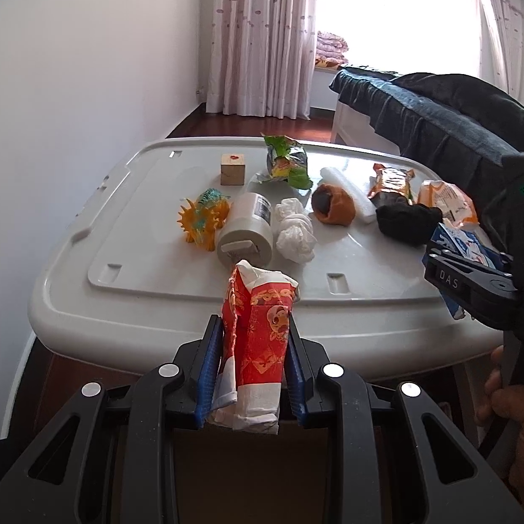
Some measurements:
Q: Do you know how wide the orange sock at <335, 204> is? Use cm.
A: I'd estimate 6 centimeters.
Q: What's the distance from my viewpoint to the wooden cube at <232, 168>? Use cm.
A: 34 centimeters from the camera.
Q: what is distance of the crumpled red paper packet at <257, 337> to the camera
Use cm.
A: Close to 10 centimeters.
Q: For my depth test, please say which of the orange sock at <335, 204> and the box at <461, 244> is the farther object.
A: The orange sock, by depth.
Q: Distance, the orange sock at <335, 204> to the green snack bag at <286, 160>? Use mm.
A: 89 millimeters
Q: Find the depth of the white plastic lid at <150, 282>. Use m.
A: 0.23 meters.
